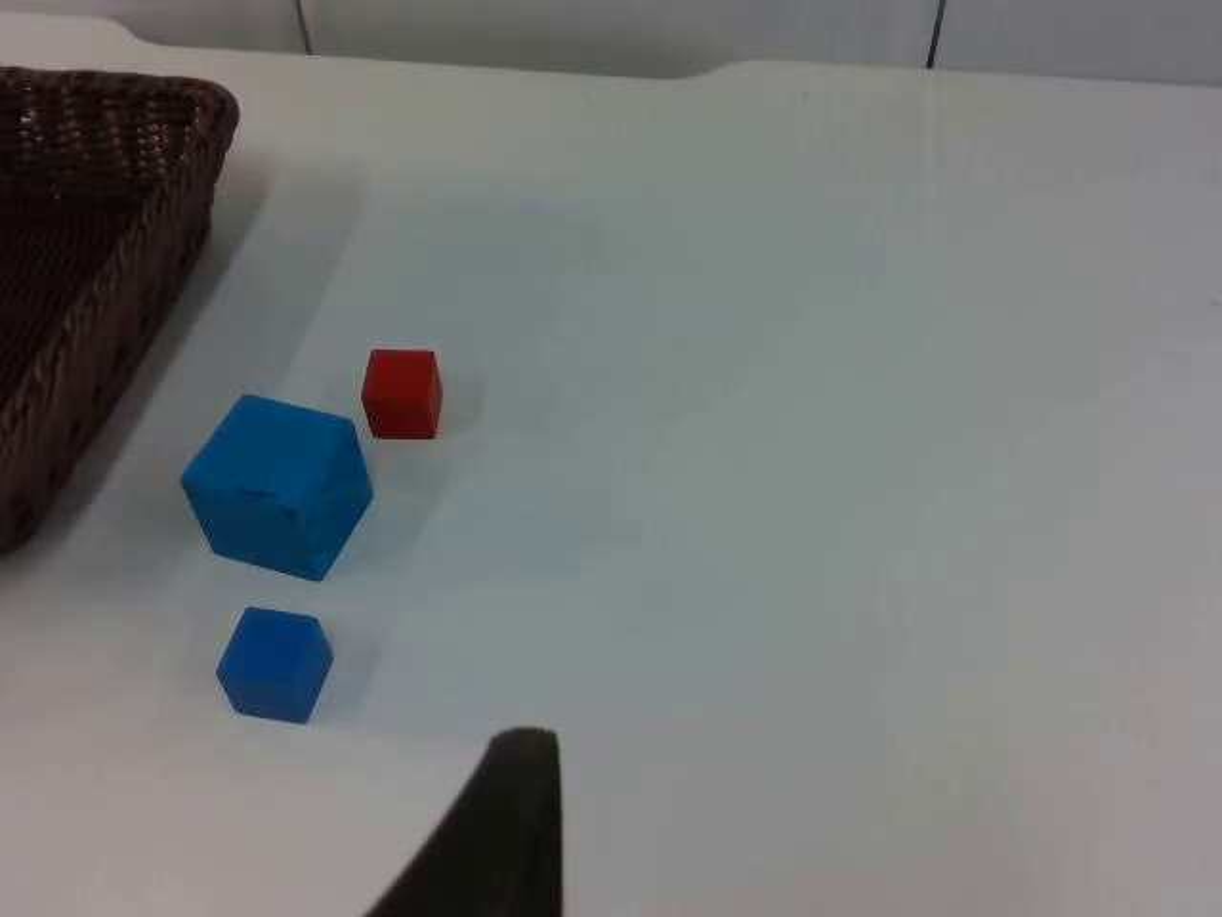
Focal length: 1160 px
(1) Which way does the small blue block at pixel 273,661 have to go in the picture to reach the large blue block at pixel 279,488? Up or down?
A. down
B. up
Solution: B
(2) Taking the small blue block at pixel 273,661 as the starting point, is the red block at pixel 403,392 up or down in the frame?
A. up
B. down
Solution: A
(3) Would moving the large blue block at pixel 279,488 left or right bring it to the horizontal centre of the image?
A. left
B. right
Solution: B
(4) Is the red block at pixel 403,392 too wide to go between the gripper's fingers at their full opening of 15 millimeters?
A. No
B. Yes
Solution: B
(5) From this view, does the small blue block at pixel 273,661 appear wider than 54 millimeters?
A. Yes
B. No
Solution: B
